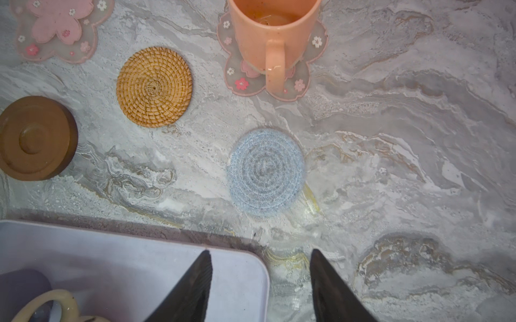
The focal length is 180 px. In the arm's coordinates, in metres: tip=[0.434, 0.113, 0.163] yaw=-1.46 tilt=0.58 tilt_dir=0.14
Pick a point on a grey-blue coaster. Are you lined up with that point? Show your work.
Grey-blue coaster: at (266, 168)
Spot straight below the gripper: (260, 213)
Gap right in the image ≈ 0.007 m
Gap up in the image ≈ 0.056 m
Image right, in the arm's axes = (cos(yaw), sin(yaw)) = (cos(-1.46), sin(-1.46)) = (0.111, -0.994)
Image up, in the arm's axes = (-sin(yaw), cos(yaw)) = (0.994, 0.111)
Move = gap right · image right + gap up · image up = 0.007 · (0.111, -0.994) + 0.056 · (0.994, 0.111) = (0.056, -0.001) m
Goal = tip + move = (0.434, 0.113) + (0.056, -0.001) = (0.490, 0.112) m
Length of the move = √(0.056² + (-0.001)²) = 0.056 m
Lined up (within 0.02 m)? 0.056 ≥ 0.02, so no
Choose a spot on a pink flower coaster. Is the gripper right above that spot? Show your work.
Pink flower coaster: at (244, 79)
Spot straight below the gripper: (260, 213)
Gap right in the image ≈ -0.023 m
Gap up in the image ≈ 0.170 m
Image right, in the arm's axes = (cos(yaw), sin(yaw)) = (cos(-1.46), sin(-1.46)) = (0.111, -0.994)
Image up, in the arm's axes = (-sin(yaw), cos(yaw)) = (0.994, 0.111)
Move = gap right · image right + gap up · image up = -0.023 · (0.111, -0.994) + 0.170 · (0.994, 0.111) = (0.166, 0.042) m
Goal = tip + move = (0.434, 0.113) + (0.166, 0.042) = (0.600, 0.155) m
Length of the move = √(0.166² + 0.042²) = 0.171 m
Lined up (within 0.02 m)? 0.171 ≥ 0.02, so no
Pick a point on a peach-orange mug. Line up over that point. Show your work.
Peach-orange mug: at (278, 51)
Spot straight below the gripper: (260, 213)
Gap right in the image ≈ 0.015 m
Gap up in the image ≈ 0.148 m
Image right, in the arm's axes = (cos(yaw), sin(yaw)) = (cos(-1.46), sin(-1.46)) = (0.111, -0.994)
Image up, in the arm's axes = (-sin(yaw), cos(yaw)) = (0.994, 0.111)
Move = gap right · image right + gap up · image up = 0.015 · (0.111, -0.994) + 0.148 · (0.994, 0.111) = (0.149, 0.002) m
Goal = tip + move = (0.434, 0.113) + (0.149, 0.002) = (0.583, 0.115) m
Length of the move = √(0.149² + 0.002²) = 0.149 m
Lined up to begin with (within 0.02 m)? 0.149 ≥ 0.02, so no
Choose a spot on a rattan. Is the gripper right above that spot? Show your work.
Rattan: at (154, 76)
Spot straight below the gripper: (260, 213)
Gap right in the image ≈ -0.150 m
Gap up in the image ≈ 0.174 m
Image right, in the arm's axes = (cos(yaw), sin(yaw)) = (cos(-1.46), sin(-1.46)) = (0.111, -0.994)
Image up, in the arm's axes = (-sin(yaw), cos(yaw)) = (0.994, 0.111)
Move = gap right · image right + gap up · image up = -0.150 · (0.111, -0.994) + 0.174 · (0.994, 0.111) = (0.156, 0.168) m
Goal = tip + move = (0.434, 0.113) + (0.156, 0.168) = (0.590, 0.281) m
Length of the move = √(0.156² + 0.168²) = 0.229 m
Lined up (within 0.02 m)? 0.229 ≥ 0.02, so no
